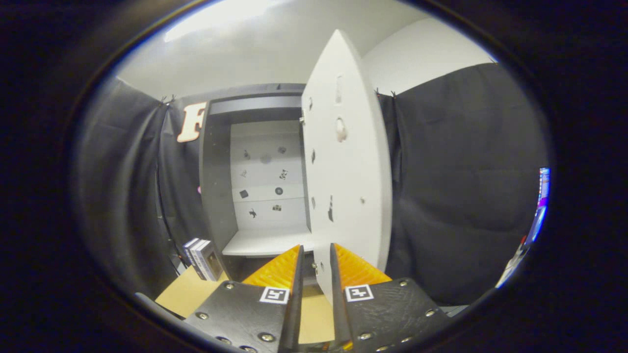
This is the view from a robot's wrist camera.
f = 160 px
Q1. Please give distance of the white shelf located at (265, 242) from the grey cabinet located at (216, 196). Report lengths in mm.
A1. ~288 millimetres

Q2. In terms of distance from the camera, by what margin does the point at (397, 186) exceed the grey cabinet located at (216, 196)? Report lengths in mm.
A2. That's about 599 millimetres.

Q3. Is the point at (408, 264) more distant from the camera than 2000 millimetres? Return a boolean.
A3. False

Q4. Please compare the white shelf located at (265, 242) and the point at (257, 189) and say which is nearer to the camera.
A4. The white shelf located at (265, 242) is closest.

